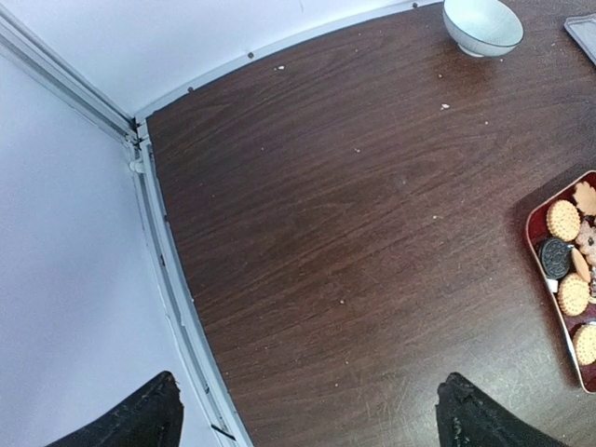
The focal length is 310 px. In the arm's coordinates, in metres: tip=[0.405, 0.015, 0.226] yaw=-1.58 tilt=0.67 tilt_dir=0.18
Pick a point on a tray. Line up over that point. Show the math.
Tray: at (536, 232)
Where the gripper would land: (340, 334)
Gap right in the picture ≈ 0.227 m
Gap up in the picture ≈ 0.096 m
Picture right, in the arm's axes = (cos(yaw), sin(yaw)) = (cos(-1.58), sin(-1.58)) = (-0.009, -1.000)
Picture up, in the arm's axes = (-sin(yaw), cos(yaw)) = (1.000, -0.009)
Move = gap right × picture right + gap up × picture up = 0.227 × (-0.009, -1.000) + 0.096 × (1.000, -0.009) = (0.094, -0.228) m
Target = tip + move = (0.405, 0.015) + (0.094, -0.228) = (0.499, -0.213) m
Length of the move = √(0.094² + (-0.228)²) = 0.247 m
Lined up before the move (within 0.02 m)? 0.247 ≥ 0.02, so no
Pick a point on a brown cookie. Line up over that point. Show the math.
Brown cookie: at (563, 223)
Where the gripper would land: (340, 334)
Gap right in the picture ≈ 0.263 m
Gap up in the picture ≈ 0.103 m
Picture right, in the arm's axes = (cos(yaw), sin(yaw)) = (cos(-1.58), sin(-1.58)) = (-0.009, -1.000)
Picture up, in the arm's axes = (-sin(yaw), cos(yaw)) = (1.000, -0.009)
Move = gap right × picture right + gap up × picture up = 0.263 × (-0.009, -1.000) + 0.103 × (1.000, -0.009) = (0.101, -0.264) m
Target = tip + move = (0.405, 0.015) + (0.101, -0.264) = (0.506, -0.249) m
Length of the move = √(0.101² + (-0.264)²) = 0.283 m
Lined up before the move (within 0.02 m)? 0.283 ≥ 0.02, so no
